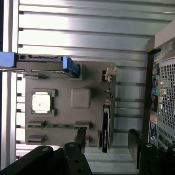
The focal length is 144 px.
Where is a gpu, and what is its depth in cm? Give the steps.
Position in the image: (105, 125)
Edge pixels: (105, 152), (106, 104)
Apparent size = √((106 - 105)² + (152 - 104)²) = 48 px
Real size ≈ 9.5 cm
Depth = focal length × real size / apparent size = 144 × 9.5 / 48 = 28.5 cm
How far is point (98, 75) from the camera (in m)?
0.349
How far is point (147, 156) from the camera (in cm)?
8.9
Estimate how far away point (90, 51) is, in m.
0.352
